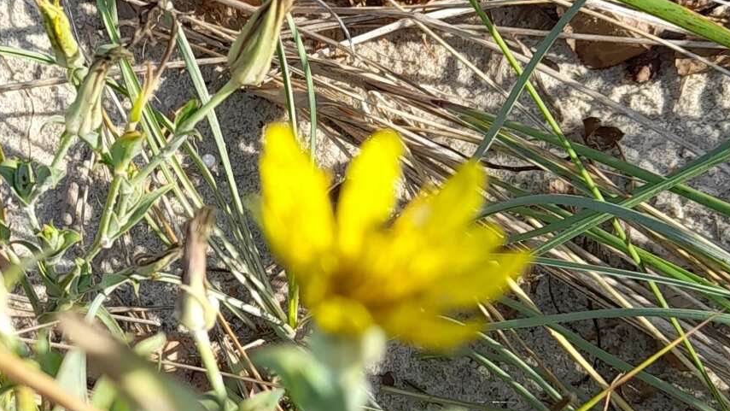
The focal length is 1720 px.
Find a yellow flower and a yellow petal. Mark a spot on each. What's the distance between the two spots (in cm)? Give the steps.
Yellow flower: pixel (382, 242), depth ≈ 24.4 cm
Yellow petal: pixel (294, 202), depth ≈ 23.4 cm
Offset across the image ≈ 1.4 cm
Depth offset = 24.4 - 23.4 = 1.0 cm
Distance = √(offset across the image² + depth offset²) = √(1.4² + 1.0²) = 1.7 cm
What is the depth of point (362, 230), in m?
0.247
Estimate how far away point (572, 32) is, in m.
0.491
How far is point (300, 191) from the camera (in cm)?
23.4
